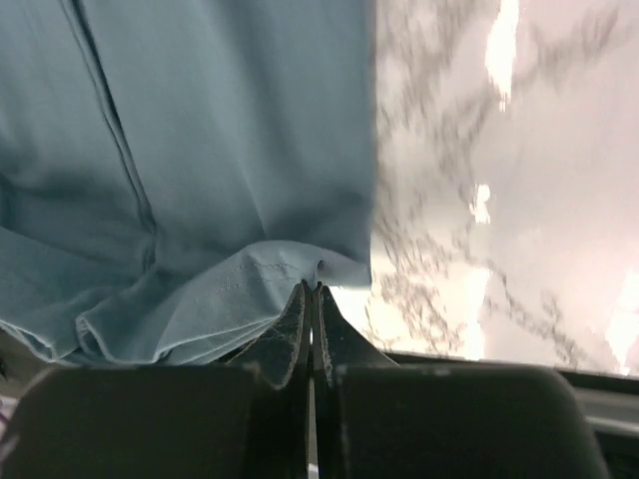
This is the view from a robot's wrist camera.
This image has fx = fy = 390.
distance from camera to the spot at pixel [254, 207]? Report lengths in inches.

7.6 inches

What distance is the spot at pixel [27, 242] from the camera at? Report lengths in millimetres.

223 millimetres

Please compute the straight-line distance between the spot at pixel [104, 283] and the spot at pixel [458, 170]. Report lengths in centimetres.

20.2 centimetres

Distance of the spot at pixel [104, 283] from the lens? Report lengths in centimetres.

22.6 centimetres

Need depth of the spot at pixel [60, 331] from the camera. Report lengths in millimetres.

227 millimetres

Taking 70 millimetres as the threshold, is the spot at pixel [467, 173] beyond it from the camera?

yes

